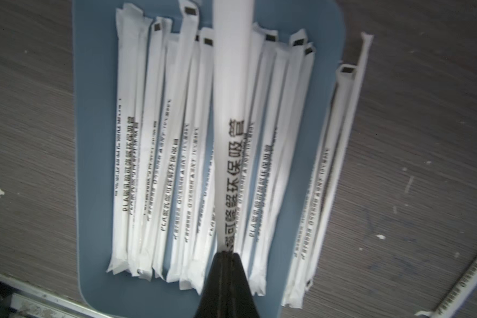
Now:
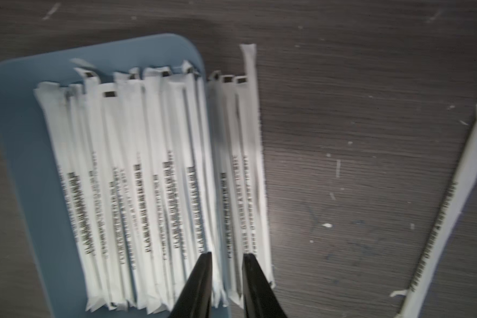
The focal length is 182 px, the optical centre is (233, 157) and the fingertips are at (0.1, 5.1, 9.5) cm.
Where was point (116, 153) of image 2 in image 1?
[193, 109]
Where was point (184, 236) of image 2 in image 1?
[240, 215]
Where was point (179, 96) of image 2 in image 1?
[281, 67]
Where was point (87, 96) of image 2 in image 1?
[179, 36]
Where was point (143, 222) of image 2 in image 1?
[201, 191]
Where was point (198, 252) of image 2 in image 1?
[248, 236]
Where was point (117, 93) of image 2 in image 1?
[214, 43]
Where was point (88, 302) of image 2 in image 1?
[111, 263]
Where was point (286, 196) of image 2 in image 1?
[350, 199]
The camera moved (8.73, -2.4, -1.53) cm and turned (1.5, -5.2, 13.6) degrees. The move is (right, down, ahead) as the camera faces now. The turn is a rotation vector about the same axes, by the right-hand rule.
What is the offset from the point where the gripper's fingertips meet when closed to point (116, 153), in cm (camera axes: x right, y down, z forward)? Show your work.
Same point in image 1: (193, 109)
Lens distortion: small
With the camera's turn undone = (193, 109) rotated by (-1.5, 5.2, -13.6) degrees = (201, 123)
Shift in x = 201 − 116 = 85 px
Pixels from centre = 201 − 233 = -32 px
Depth = (focal length × move right − pixels from centre × move ahead) / shift = (182 × 8.73 − (-32) × (-1.53)) / 85 = (1588.86 − 48.96) / 85 = 1539.9 / 85 = 18.1 cm
Right of the camera = (x − centre x) × depth / focal length = (116 − 233) × 18.1 / 182 = -11.6 cm
Down from the camera = (y − centre y) × depth / focal length = (153 − 157) × 18.1 / 182 = -0.4 cm
Offset = (right, down, depth) − fingertips = (-11.6, -0.4, 18.1) − (0.1, 5.1, 9.5) = (-11.7, -5.5, 8.6) cm
If I closed now, would that point be between the fingertips? no
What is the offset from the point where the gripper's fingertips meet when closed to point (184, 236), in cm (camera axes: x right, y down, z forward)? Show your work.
Same point in image 1: (240, 215)
Lens distortion: small
With the camera's turn undone = (240, 215) rotated by (-1.5, 5.2, -13.6) degrees = (271, 216)
Shift in x = 271 − 184 = 87 px
Pixels from centre = 271 − 233 = 38 px
Depth = (focal length × move right − pixels from centre × move ahead) / shift = (182 × 8.73 − 38 × (-1.53)) / 87 = (1588.86 − (-58.14)) / 87 = 1647 / 87 = 18.9 cm
Right of the camera ≈ -5.1 cm
Down from the camera ≈ 7.6 cm
Offset = (right, down, depth) − fingertips = (-5.1, 7.6, 18.9) − (0.1, 5.1, 9.5) = (-5.2, 2.5, 9.4) cm
If I closed now, would that point be between the fingertips? no
